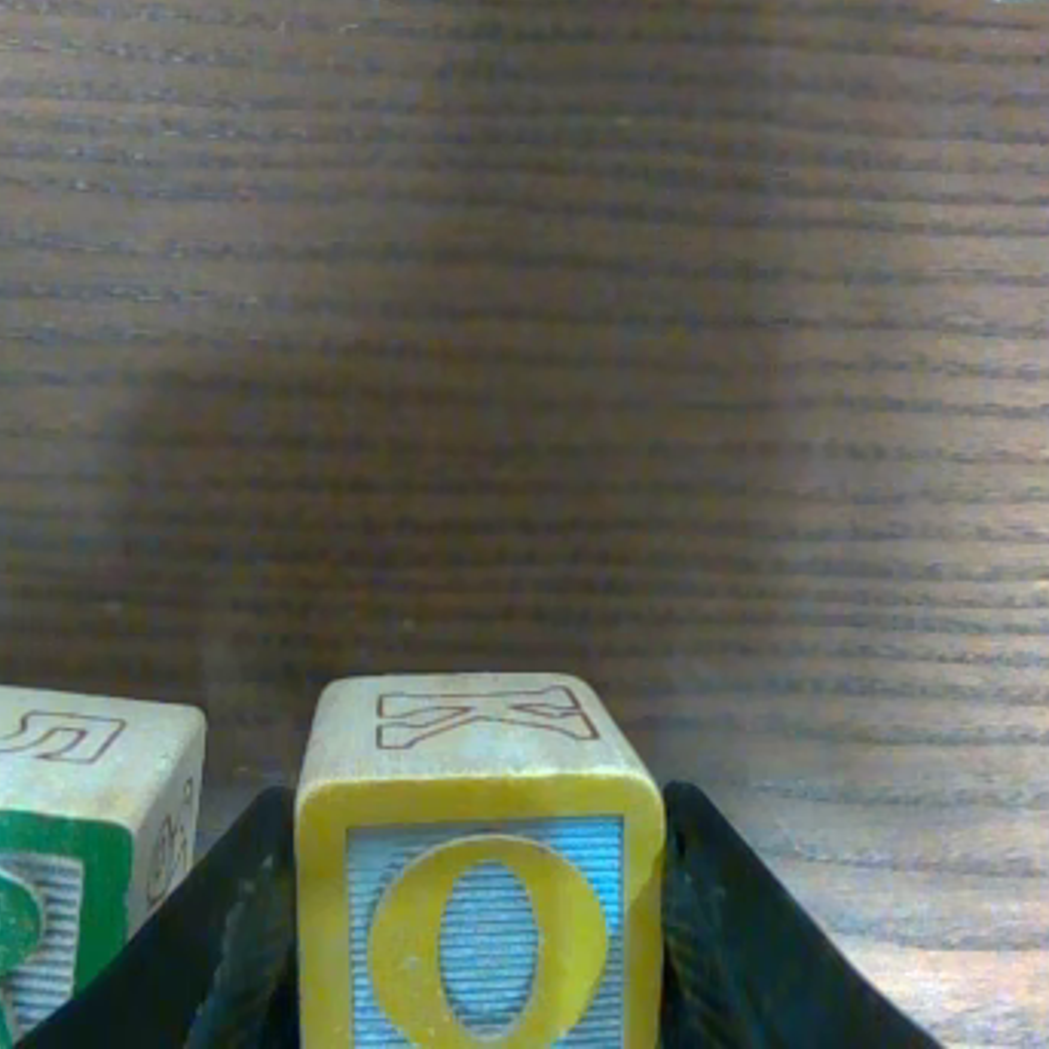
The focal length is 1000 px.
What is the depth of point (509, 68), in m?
0.104
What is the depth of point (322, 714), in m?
0.097
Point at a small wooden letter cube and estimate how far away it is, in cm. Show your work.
Position in the image: (475, 793)
Endpoints: (298, 862), (662, 862)
Size in the image = 662 - 298 = 364 px
Actual size ≈ 2.9 cm
Distance = focal length * actual size / size in the image = 1000 * 2.9 / 364 = 8.0 cm
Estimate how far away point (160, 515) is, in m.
0.106
